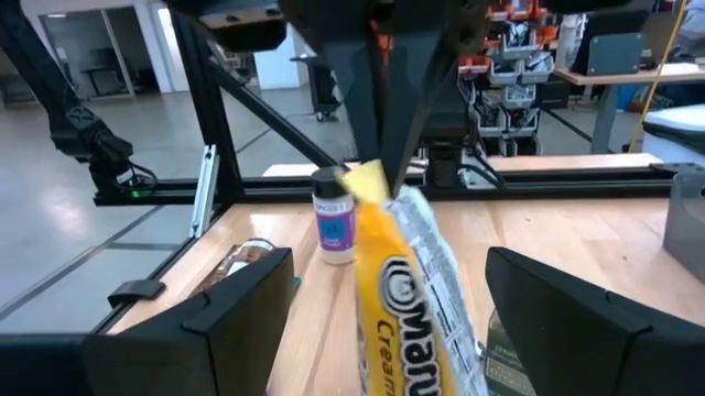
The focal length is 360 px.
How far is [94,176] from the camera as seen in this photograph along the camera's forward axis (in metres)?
0.654

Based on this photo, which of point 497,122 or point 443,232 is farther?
point 497,122

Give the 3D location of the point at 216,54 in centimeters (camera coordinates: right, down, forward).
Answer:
(-20.2, -21.4, 52.0)

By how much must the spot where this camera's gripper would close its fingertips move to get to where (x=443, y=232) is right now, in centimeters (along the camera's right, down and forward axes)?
(10.9, 2.5, 36.9)

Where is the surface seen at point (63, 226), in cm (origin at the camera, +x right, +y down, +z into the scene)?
(-215.2, 19.0, 260.9)

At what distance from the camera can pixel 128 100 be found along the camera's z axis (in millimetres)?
5245

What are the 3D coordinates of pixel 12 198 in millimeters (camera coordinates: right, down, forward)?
(-3108, -17, 3214)

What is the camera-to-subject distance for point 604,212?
1.593 feet

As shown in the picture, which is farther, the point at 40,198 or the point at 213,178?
the point at 40,198

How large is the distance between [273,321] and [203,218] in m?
0.500

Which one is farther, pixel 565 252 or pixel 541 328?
pixel 565 252

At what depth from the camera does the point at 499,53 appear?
6.205ft

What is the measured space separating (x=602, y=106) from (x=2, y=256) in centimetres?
392.0

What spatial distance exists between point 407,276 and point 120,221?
3047 mm

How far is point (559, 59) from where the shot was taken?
196.6cm

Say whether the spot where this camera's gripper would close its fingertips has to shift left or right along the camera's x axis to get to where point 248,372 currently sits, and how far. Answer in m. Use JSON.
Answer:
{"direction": "left", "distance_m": 0.033}

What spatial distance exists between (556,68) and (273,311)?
238.0 cm

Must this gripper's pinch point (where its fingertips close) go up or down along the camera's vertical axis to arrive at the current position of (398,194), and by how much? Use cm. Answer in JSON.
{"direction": "up", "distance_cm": 2.1}

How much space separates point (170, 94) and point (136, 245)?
4.149 m

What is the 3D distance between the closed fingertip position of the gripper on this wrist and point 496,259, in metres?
0.031

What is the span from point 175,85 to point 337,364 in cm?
608.4

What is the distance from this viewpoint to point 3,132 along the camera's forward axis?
4.731 metres

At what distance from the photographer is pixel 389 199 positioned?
125 millimetres

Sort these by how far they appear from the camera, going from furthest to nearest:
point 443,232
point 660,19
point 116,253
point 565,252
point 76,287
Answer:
point 116,253, point 76,287, point 660,19, point 443,232, point 565,252

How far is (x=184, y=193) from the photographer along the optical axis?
2.128 ft

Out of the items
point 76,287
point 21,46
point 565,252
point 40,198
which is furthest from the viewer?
point 40,198

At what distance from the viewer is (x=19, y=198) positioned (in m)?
3.201
